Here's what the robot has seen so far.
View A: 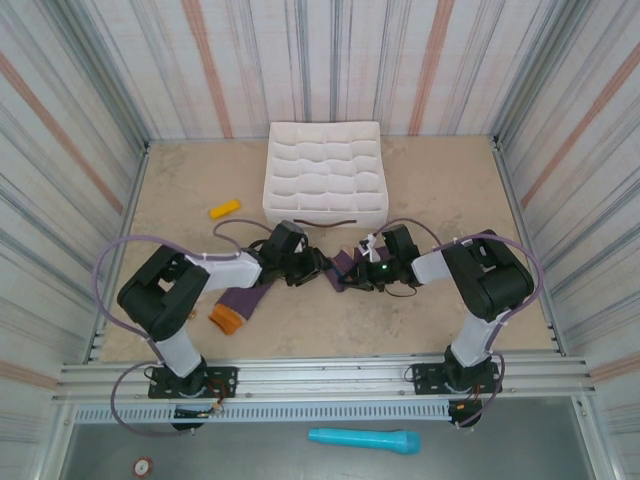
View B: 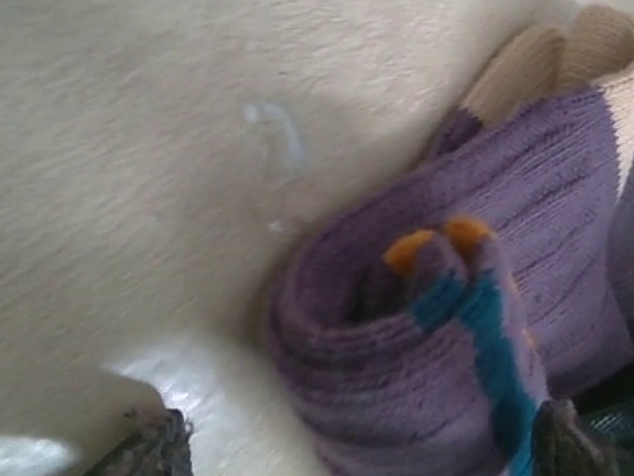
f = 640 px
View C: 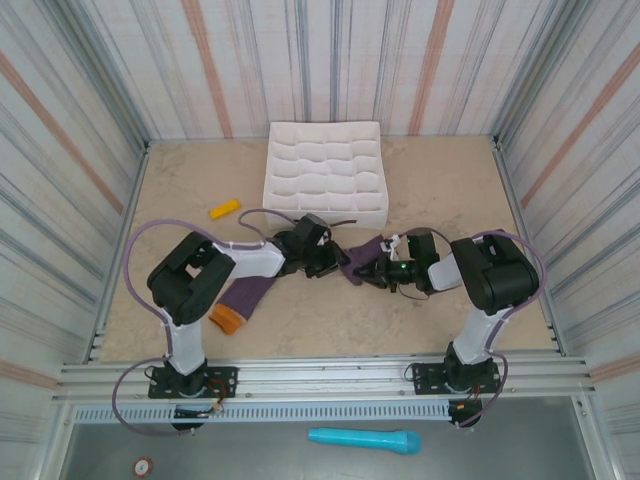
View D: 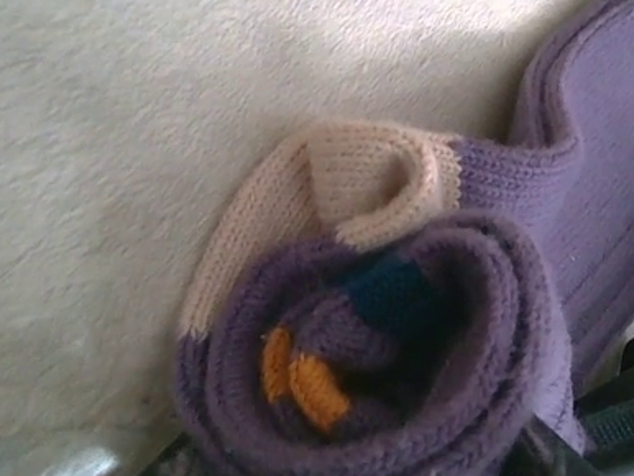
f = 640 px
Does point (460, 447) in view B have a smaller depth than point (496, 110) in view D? Yes
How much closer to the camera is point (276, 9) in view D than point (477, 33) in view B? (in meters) 0.034 meters
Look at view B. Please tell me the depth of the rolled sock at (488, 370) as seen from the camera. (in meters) 0.096 meters
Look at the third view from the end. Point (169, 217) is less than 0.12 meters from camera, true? Yes
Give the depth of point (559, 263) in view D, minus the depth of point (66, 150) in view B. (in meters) 0.053 meters
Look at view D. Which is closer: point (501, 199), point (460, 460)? Point (460, 460)
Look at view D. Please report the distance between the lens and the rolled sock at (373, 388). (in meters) 0.086 meters
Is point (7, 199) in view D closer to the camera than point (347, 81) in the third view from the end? Yes
